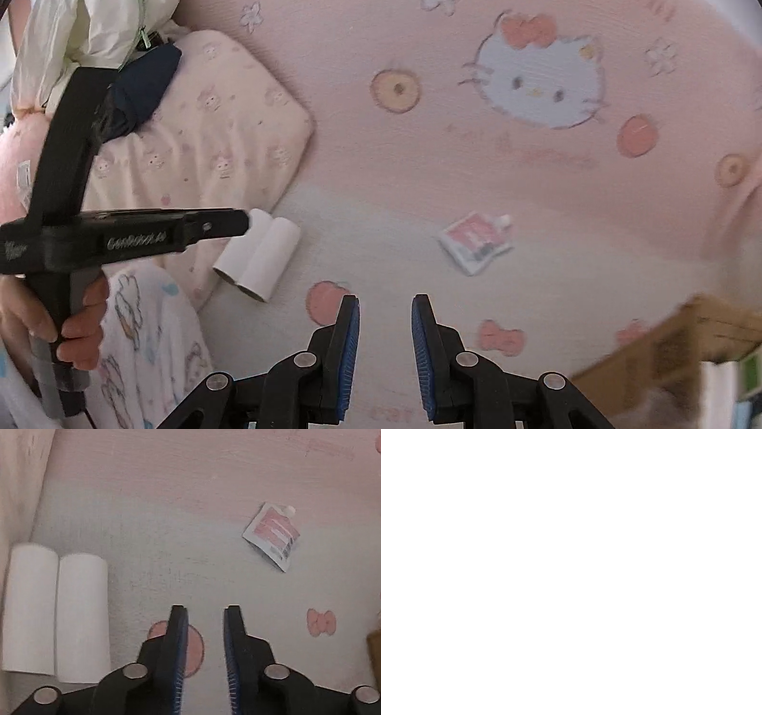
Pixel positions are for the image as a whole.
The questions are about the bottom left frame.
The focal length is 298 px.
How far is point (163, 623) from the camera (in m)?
0.267
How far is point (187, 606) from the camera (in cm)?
28.5
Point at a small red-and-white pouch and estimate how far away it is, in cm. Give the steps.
Position in the image: (272, 536)
Edges: (255, 515), (294, 544)
Size in the image = sqrt((294 - 255)**2 + (544 - 515)**2) = 49 px
Physical size ~ 6.6 cm
Depth = focal length * physical size / size in the image = 298 * 6.6 / 49 = 40.1 cm
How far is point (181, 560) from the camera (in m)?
0.308
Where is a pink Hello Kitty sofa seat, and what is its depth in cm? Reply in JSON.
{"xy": [168, 551], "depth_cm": 30.6}
